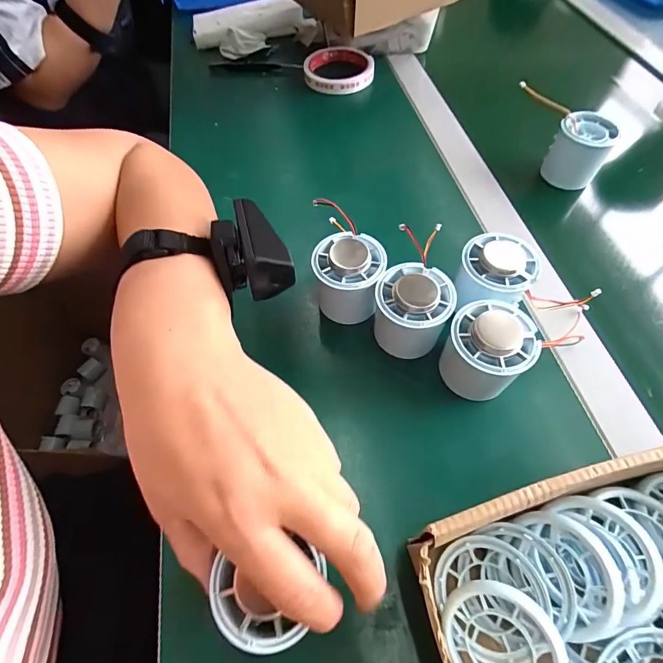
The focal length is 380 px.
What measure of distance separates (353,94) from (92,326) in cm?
93.1

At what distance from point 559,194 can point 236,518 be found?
0.452 metres

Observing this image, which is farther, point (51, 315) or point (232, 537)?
point (51, 315)

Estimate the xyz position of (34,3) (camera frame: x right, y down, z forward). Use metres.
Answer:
(-0.408, -0.449, 0.524)

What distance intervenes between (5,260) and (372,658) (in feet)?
1.001

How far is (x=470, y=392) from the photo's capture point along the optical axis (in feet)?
0.911

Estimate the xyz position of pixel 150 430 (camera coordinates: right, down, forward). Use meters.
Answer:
(-0.078, 0.043, 0.165)

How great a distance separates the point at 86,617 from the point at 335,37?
89.2 centimetres

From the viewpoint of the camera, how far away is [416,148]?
53.8cm

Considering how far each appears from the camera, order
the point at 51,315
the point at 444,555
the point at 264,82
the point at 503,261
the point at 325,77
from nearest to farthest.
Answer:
the point at 444,555, the point at 503,261, the point at 325,77, the point at 264,82, the point at 51,315

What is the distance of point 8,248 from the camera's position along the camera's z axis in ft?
0.723

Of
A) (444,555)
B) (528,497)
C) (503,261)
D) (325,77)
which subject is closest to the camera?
(528,497)

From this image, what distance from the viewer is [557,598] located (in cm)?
19.6

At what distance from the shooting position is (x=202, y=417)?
0.547ft

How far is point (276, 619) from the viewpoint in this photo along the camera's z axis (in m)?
0.174

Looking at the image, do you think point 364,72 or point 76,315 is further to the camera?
point 76,315

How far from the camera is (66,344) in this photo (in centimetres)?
105.9

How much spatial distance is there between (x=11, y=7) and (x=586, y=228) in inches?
29.92

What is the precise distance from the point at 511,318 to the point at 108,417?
3.477ft

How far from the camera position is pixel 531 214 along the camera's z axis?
45.0 cm

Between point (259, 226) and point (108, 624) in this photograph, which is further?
point (108, 624)

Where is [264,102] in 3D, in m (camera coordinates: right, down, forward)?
(-0.099, -0.339, 0.566)

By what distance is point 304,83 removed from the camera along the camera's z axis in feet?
1.771
